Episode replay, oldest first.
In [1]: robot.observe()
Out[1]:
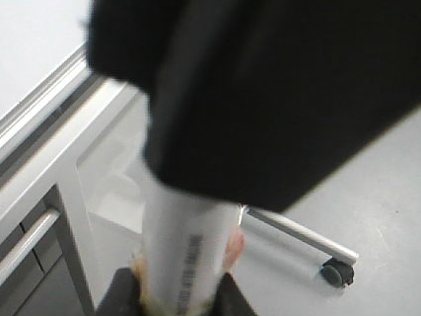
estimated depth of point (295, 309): 110.5 centimetres
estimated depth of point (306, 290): 113.6 centimetres
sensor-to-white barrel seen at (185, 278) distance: 8.5 centimetres
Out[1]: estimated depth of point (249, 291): 111.3 centimetres
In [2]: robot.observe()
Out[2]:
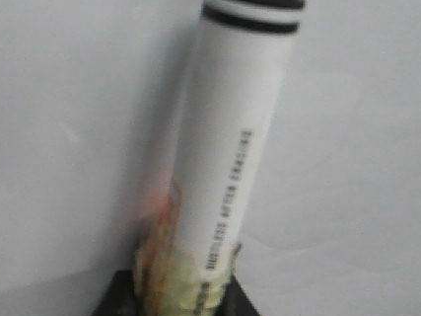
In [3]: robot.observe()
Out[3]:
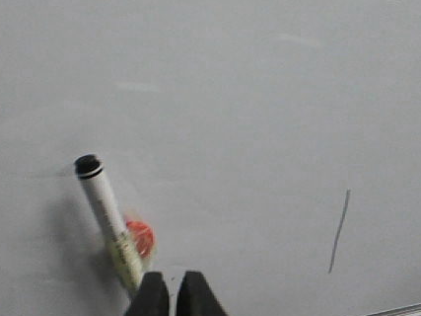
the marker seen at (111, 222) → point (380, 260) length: 27.1 centimetres
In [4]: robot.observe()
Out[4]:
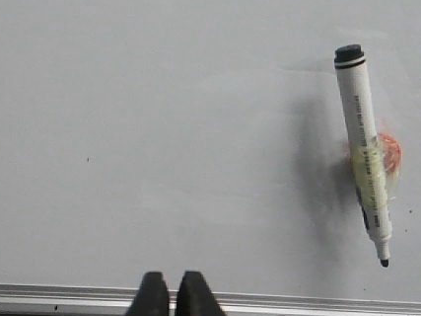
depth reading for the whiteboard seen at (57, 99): 25.7 centimetres
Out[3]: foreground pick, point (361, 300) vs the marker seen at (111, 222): the marker seen at (111, 222)
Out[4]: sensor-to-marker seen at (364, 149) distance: 27.4 centimetres
